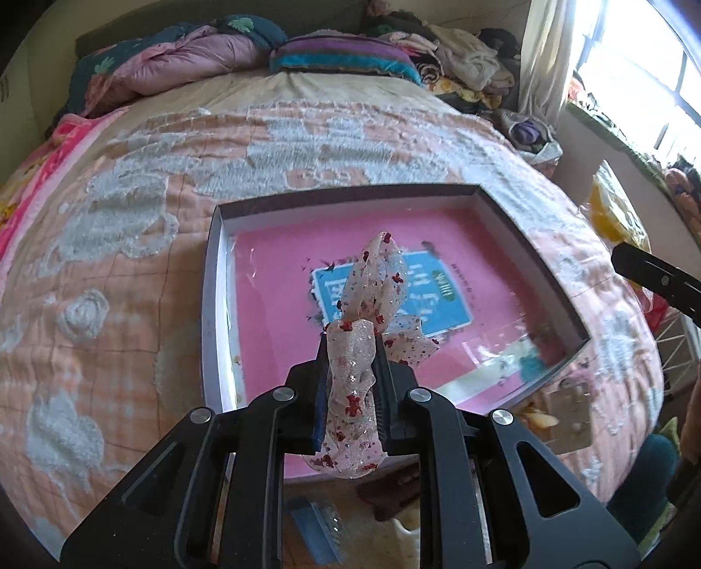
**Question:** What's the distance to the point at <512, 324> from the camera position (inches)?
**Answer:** About 8.5 inches

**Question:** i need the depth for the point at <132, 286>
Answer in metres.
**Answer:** About 0.193 metres

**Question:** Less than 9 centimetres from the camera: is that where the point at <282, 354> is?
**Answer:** No

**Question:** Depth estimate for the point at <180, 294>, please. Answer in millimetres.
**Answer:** About 199 millimetres

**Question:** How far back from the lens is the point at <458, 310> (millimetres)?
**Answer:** About 219 millimetres

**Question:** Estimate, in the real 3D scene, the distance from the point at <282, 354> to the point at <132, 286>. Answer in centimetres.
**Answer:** About 16.4 centimetres

